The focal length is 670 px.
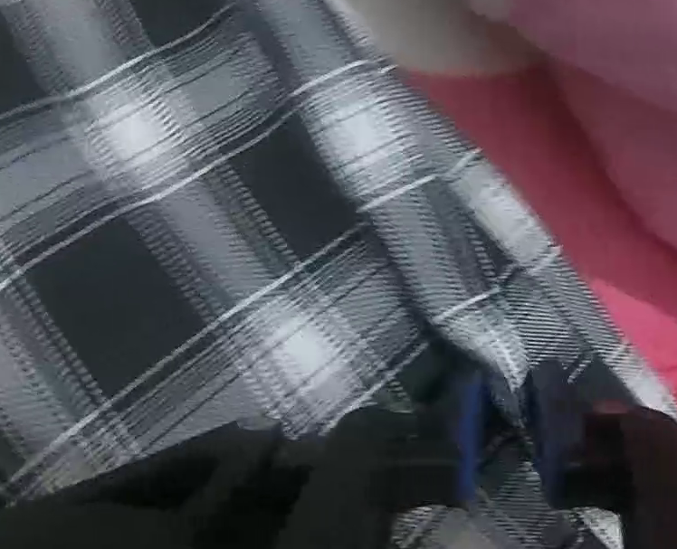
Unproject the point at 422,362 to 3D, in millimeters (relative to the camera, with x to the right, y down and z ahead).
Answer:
(18, 19, 148)

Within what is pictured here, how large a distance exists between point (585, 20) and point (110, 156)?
0.342ft

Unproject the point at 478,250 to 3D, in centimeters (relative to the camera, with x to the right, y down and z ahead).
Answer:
(3.3, -0.6, 15.6)

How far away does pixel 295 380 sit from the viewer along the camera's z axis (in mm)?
139

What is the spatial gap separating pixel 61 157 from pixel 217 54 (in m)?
0.045

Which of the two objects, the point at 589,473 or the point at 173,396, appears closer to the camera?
the point at 589,473

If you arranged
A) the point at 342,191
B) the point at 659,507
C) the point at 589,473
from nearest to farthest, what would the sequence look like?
the point at 659,507, the point at 589,473, the point at 342,191

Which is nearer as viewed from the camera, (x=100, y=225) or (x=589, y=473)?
(x=589, y=473)

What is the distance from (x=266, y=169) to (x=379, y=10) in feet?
0.205

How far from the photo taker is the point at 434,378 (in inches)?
5.82

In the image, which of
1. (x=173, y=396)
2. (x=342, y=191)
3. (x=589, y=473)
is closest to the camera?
(x=589, y=473)

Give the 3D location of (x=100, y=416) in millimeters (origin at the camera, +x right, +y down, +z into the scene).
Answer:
(-47, 27, 124)

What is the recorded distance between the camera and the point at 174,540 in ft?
0.216

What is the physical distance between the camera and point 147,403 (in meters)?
0.128

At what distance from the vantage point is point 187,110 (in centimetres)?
14.8

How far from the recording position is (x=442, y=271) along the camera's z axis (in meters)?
0.151

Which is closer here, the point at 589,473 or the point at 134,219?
the point at 589,473

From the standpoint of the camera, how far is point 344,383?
141 mm

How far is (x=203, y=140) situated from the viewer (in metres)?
0.147

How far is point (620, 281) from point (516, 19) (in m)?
0.081

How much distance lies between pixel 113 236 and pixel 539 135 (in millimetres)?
115

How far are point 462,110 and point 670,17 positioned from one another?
0.072m

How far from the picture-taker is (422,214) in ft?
0.504
